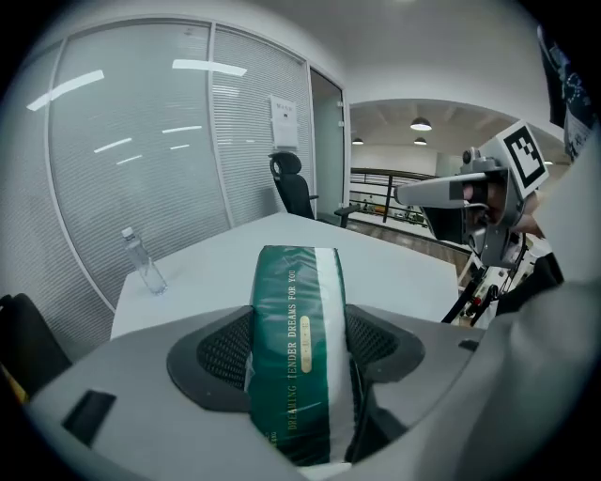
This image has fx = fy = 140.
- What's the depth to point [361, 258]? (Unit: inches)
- 18.3 in
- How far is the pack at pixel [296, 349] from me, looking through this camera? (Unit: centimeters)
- 7.1 cm
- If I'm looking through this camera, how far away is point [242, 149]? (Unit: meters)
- 0.917 m
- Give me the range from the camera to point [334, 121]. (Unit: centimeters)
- 176.5 cm
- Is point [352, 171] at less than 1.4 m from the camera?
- No
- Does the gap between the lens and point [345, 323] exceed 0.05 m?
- Yes
